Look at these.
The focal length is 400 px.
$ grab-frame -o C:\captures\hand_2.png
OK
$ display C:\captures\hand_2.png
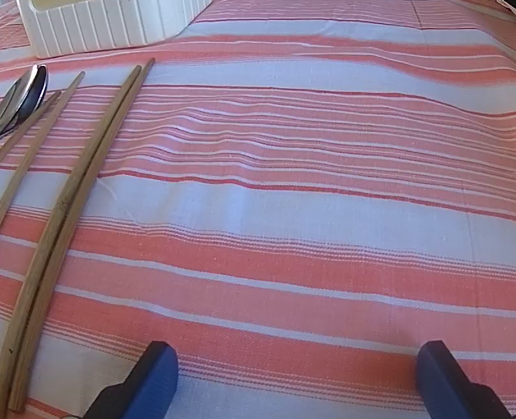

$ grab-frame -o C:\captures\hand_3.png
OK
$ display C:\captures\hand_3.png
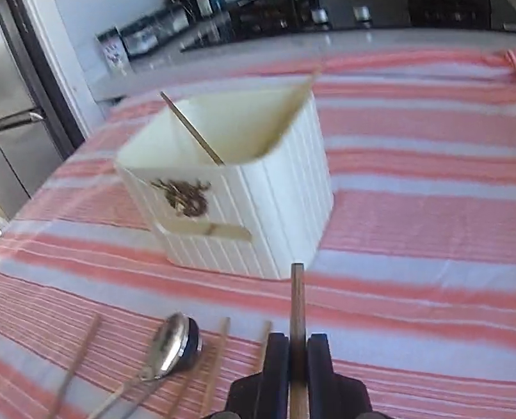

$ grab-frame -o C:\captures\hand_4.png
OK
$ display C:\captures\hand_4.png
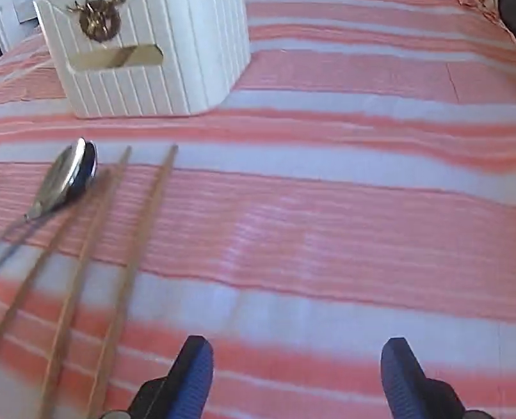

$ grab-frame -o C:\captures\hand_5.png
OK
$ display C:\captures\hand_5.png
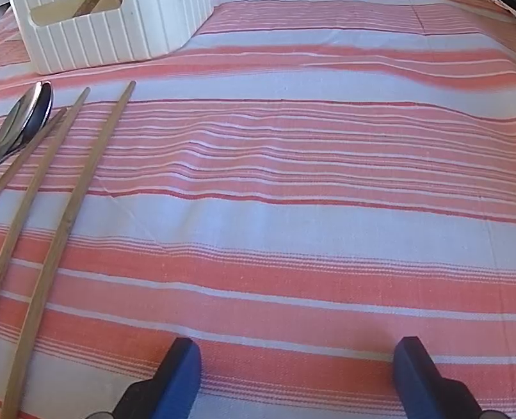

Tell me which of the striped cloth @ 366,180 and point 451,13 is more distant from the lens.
point 451,13
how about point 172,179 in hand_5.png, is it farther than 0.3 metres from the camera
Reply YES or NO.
NO.
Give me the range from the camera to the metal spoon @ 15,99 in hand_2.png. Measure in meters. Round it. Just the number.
0.23
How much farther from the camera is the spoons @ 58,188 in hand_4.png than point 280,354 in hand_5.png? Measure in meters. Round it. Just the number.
0.13
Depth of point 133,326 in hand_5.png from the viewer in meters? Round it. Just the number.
0.13
